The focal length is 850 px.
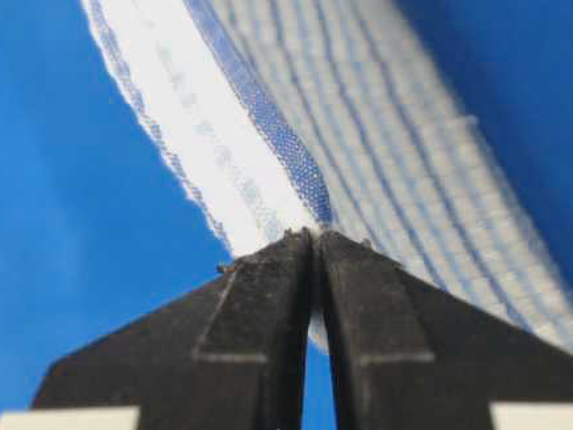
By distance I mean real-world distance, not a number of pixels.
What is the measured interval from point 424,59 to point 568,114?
0.076m

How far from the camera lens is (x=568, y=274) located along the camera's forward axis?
0.376 meters

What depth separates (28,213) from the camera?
1.320ft

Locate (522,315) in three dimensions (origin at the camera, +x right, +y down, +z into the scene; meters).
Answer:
(0.102, 0.044, 0.366)

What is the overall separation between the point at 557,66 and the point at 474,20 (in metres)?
0.049

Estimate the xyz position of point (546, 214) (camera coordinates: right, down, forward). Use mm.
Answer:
(119, 0, 389)

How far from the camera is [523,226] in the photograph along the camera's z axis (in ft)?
1.265

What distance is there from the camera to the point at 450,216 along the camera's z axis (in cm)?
38.5

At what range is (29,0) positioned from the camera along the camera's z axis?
0.456m

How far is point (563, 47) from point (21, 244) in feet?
0.919

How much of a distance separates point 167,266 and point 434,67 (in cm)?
16.5

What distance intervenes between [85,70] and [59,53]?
0.70 inches

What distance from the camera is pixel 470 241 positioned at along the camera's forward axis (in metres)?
0.380

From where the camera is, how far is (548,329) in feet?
1.194

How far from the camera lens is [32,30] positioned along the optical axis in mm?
448

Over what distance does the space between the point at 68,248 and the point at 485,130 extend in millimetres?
204

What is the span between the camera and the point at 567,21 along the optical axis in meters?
0.431

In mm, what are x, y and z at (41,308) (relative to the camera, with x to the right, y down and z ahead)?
(-109, 42, 382)
